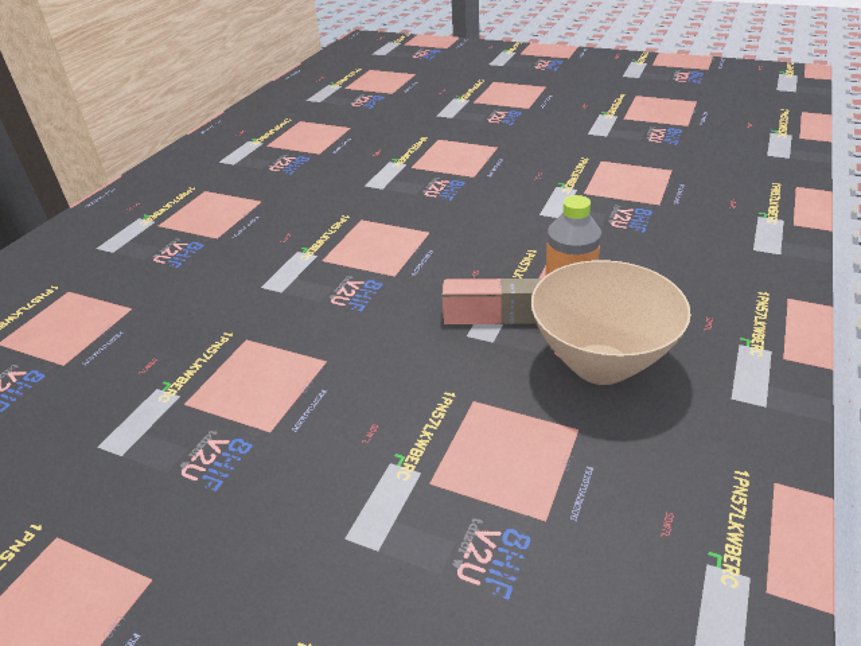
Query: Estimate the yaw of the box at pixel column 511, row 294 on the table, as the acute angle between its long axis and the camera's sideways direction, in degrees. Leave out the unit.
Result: 3
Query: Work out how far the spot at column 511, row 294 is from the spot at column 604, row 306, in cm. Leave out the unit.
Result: 10.4
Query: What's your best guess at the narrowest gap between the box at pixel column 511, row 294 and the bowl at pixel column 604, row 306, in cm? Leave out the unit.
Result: 2.1
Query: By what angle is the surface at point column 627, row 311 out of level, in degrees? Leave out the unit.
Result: 58
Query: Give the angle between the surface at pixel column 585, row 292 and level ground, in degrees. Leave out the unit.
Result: 62
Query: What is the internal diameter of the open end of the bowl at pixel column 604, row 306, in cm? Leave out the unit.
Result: 15.2
